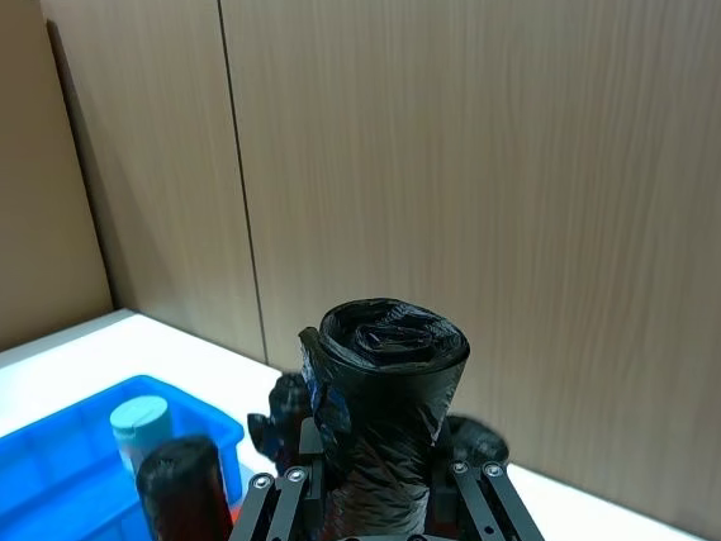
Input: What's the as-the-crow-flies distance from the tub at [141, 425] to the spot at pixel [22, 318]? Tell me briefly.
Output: I'd say 512 mm.
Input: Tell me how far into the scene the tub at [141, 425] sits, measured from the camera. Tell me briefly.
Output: Somewhere near 430 mm.
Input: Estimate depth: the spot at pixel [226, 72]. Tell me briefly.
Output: I'd estimate 569 mm.
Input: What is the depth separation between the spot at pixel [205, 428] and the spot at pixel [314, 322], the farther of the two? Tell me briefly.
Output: The spot at pixel [314, 322] is farther by 133 mm.
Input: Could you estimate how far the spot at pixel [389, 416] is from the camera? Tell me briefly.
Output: It's about 129 mm away.
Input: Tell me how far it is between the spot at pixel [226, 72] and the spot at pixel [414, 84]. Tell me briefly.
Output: It comes to 251 mm.
